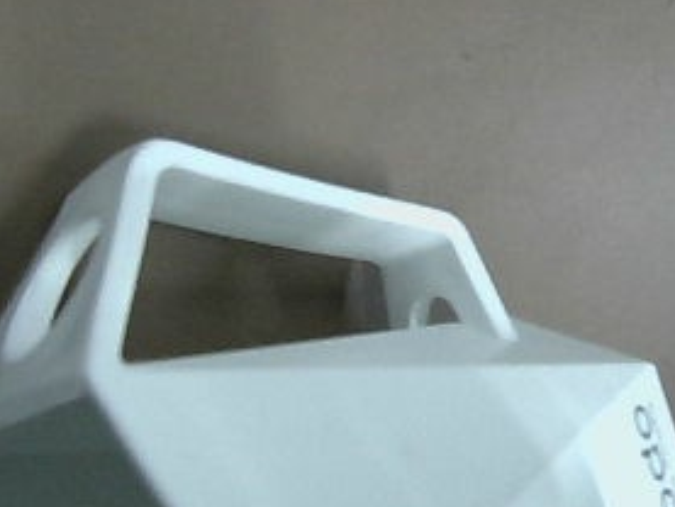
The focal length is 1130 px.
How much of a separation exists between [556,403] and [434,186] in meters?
0.065

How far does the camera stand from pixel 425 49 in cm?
21.5

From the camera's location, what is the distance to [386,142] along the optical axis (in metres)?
0.212

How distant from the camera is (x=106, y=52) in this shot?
0.564ft

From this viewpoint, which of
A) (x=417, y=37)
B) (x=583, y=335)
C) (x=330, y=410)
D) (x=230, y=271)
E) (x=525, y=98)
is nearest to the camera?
(x=330, y=410)

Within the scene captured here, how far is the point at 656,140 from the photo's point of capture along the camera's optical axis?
273 mm

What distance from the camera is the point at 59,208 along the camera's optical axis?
17.1cm

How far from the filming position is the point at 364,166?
0.689ft

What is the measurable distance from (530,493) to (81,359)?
0.211 feet

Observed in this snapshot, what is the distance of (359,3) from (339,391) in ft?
0.275

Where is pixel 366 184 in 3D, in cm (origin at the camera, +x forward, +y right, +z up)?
(21.1, 0.6, 1.3)

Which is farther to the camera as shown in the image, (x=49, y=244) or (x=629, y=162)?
(x=629, y=162)

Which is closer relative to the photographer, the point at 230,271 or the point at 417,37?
the point at 230,271

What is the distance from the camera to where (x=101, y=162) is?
17.4 centimetres

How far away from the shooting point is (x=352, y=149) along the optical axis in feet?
0.680

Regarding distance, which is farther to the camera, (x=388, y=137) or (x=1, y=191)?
(x=388, y=137)

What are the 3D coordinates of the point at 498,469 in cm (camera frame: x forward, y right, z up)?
(15.5, 2.2, -3.0)

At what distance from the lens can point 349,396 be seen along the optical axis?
14.8cm

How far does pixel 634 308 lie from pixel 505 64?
3.19 inches

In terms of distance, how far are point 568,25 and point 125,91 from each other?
0.111 meters

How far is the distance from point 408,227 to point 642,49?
0.327 ft

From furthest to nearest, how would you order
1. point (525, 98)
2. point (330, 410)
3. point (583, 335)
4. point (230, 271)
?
point (583, 335) > point (525, 98) > point (230, 271) > point (330, 410)

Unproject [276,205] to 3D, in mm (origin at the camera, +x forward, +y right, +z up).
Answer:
(185, -10, 8)
